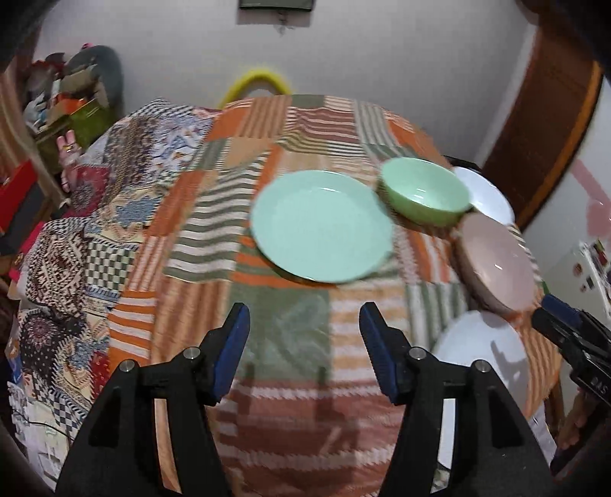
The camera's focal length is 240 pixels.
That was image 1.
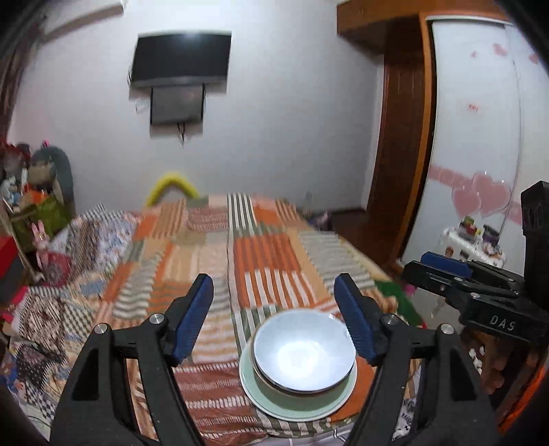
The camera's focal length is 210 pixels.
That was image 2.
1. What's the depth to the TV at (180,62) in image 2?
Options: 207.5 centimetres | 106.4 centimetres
106.4 centimetres
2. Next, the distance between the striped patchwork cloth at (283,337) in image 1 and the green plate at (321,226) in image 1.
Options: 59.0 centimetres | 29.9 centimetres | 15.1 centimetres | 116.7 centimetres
15.1 centimetres
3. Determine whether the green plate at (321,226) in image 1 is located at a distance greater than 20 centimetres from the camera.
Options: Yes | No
Yes
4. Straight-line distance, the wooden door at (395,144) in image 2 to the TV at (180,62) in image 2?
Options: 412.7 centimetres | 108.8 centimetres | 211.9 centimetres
211.9 centimetres
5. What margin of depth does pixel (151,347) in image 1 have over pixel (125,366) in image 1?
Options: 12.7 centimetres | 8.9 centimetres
12.7 centimetres
